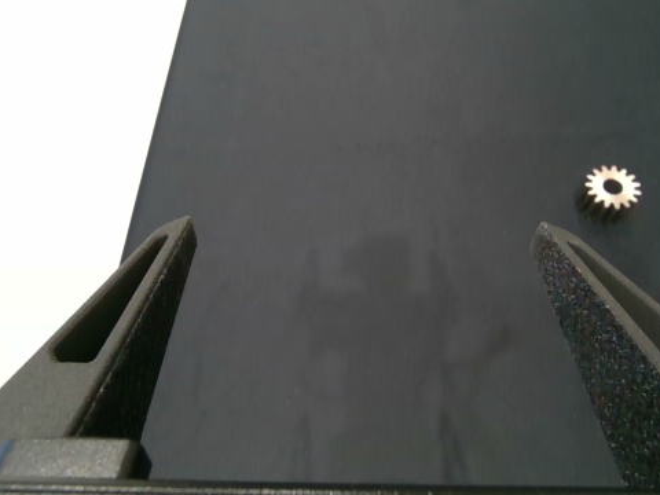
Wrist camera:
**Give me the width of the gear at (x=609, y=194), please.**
About 4.0 cm, judging by the image.

